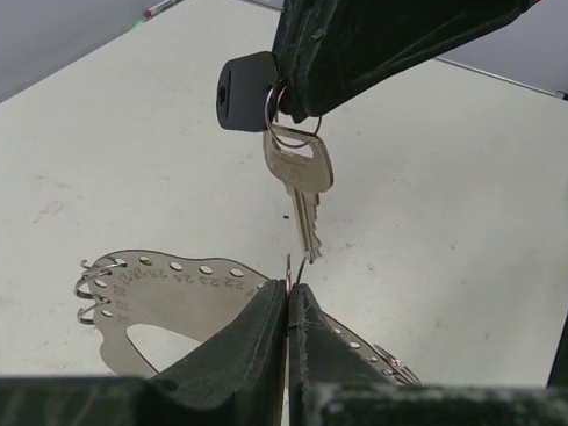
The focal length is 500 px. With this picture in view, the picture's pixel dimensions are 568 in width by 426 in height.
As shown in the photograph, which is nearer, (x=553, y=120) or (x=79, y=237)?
(x=79, y=237)

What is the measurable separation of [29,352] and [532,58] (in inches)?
29.54

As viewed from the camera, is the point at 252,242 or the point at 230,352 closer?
the point at 230,352

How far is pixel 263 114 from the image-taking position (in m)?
0.142

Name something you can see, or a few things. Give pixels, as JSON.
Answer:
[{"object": "keyring", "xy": [309, 170]}]

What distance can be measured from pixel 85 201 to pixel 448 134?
43.4 centimetres

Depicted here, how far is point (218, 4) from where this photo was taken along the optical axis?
87.6 centimetres

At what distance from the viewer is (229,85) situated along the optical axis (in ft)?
0.516

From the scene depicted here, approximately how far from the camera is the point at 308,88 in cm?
13.3

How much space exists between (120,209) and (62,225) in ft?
0.192

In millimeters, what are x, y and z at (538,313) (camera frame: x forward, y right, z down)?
(441, 231, 92)

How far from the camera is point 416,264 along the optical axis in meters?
0.481

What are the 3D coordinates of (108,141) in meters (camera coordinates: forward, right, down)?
(0.615, -0.209, -0.086)

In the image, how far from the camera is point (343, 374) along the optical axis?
80mm

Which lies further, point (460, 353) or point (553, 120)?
point (553, 120)

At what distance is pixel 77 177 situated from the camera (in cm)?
57.0

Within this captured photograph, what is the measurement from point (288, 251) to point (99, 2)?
0.552m

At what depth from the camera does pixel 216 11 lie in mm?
857
